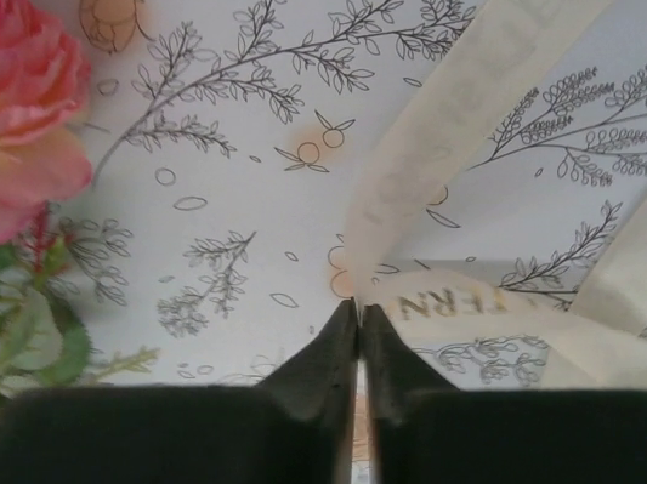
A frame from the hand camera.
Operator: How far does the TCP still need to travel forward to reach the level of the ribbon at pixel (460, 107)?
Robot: Still 39mm.
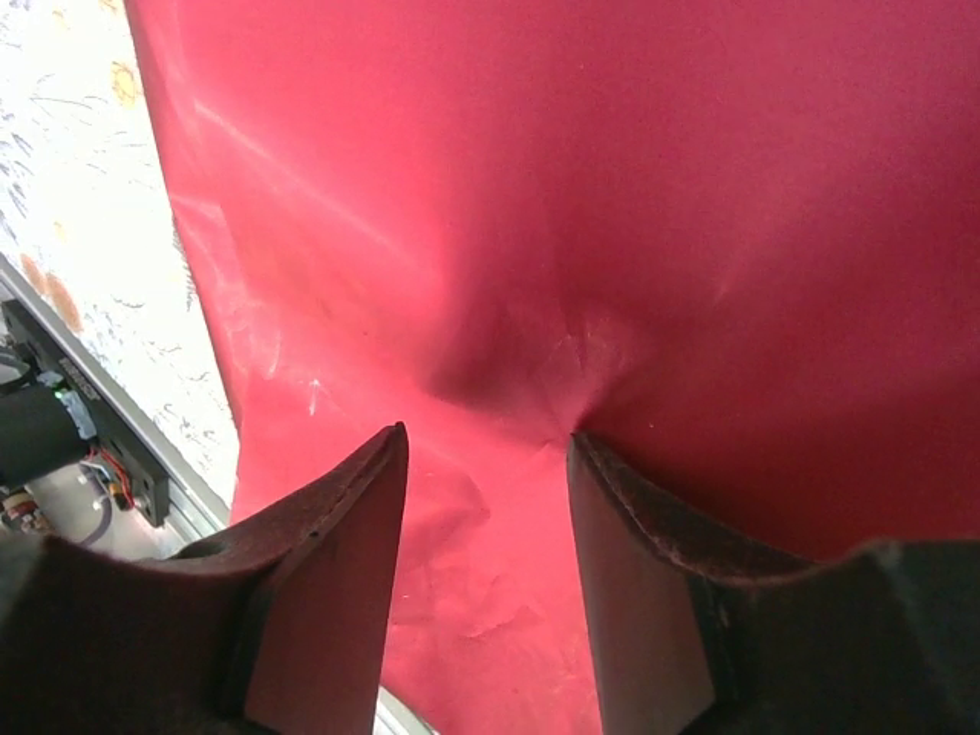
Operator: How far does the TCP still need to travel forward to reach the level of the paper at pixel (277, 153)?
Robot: Still 81mm.
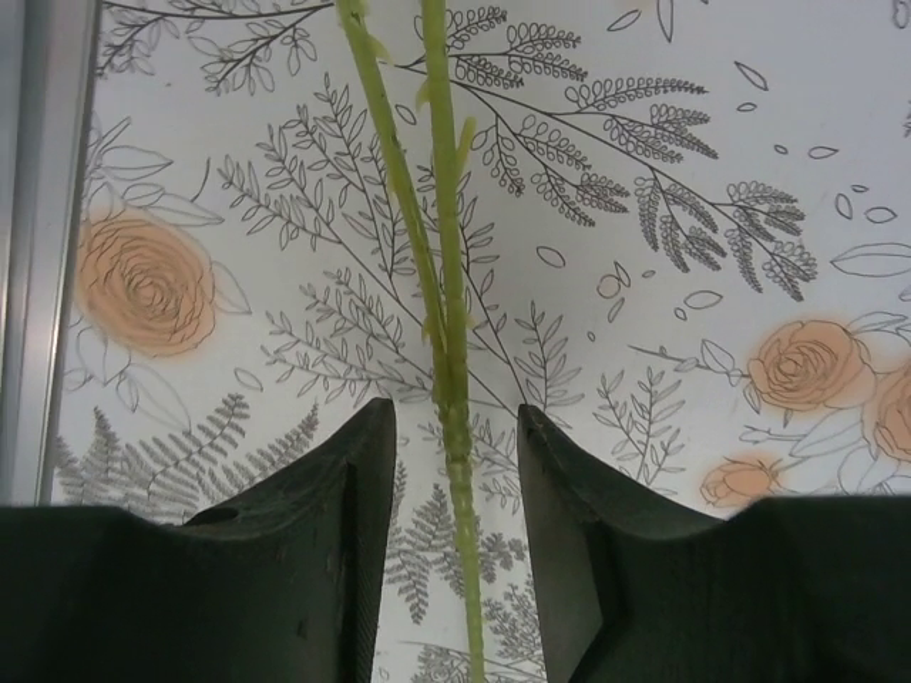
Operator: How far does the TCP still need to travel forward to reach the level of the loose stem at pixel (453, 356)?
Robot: Still 13mm.
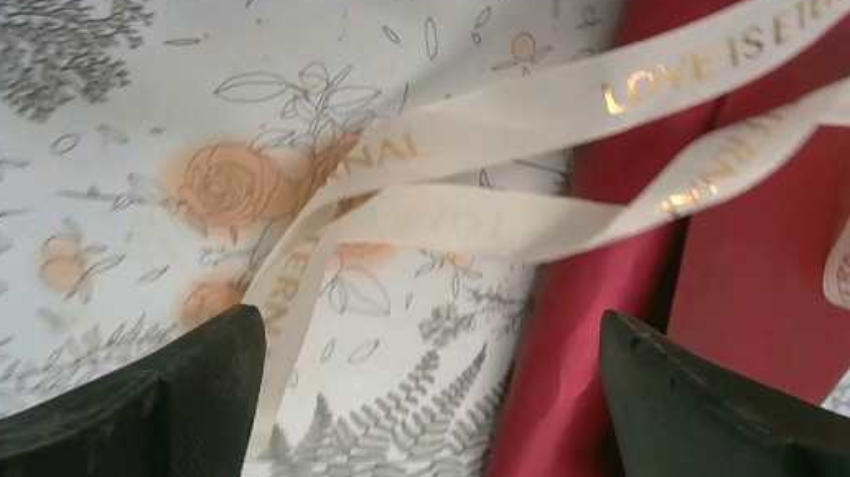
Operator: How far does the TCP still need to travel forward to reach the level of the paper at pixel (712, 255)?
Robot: Still 69mm.
